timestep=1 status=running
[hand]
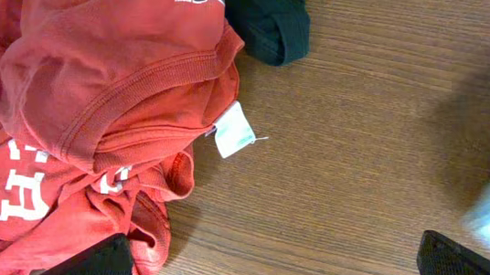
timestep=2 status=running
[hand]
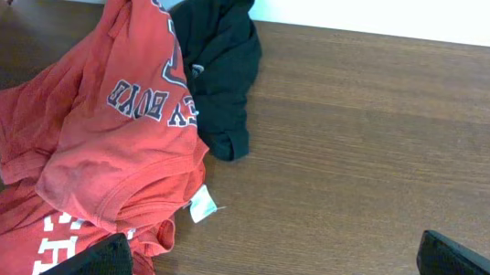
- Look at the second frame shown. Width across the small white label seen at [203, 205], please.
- Approximately 3.0 centimetres.
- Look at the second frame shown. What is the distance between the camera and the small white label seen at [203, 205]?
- 37.1 centimetres or so.
